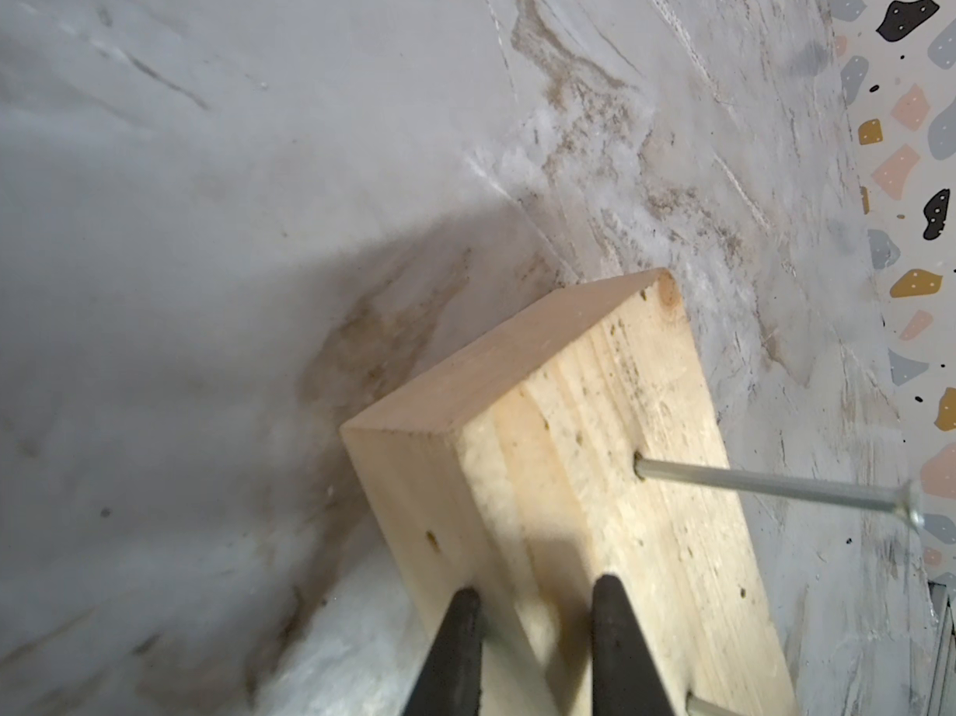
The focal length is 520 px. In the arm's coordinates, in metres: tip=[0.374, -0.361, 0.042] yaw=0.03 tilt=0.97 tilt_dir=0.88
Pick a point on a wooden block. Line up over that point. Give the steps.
Wooden block: at (516, 508)
Going straight down, the gripper lands at: (515, 615)
Error right in the picture ~ -0.011 m
Error up in the picture ~ 0.019 m
Picture right, in the arm's axes = (cos(yaw), sin(yaw)) = (cos(0.03), sin(0.03)) = (1.000, 0.030)
Picture up, in the arm's axes = (-sin(yaw), cos(yaw)) = (-0.030, 1.000)
Move = error right * picture right + error up * picture up = -0.011 * (1.000, 0.030) + 0.019 * (-0.030, 1.000) = (-0.012, 0.019) m
Goal = tip + move = (0.374, -0.361) + (-0.012, 0.019) = (0.362, -0.342) m
Distance to move = sqrt((-0.012)**2 + 0.019**2) = 0.022 m
Lined up already (within 0.02 m)? 0.022 >= 0.02, so no
